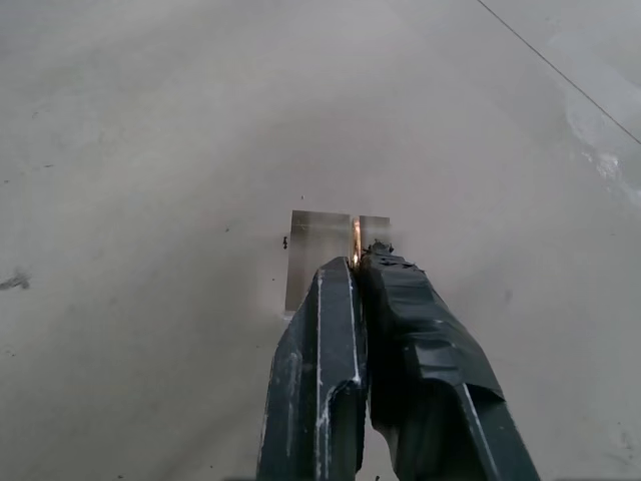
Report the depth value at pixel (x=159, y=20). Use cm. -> 16.3 centimeters
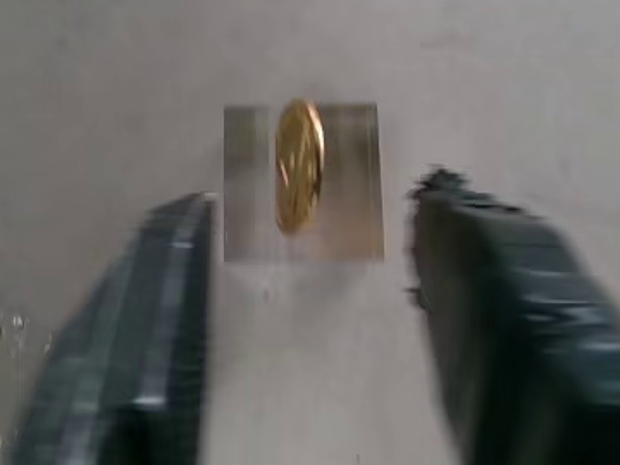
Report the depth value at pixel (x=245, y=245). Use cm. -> 13.8 centimeters
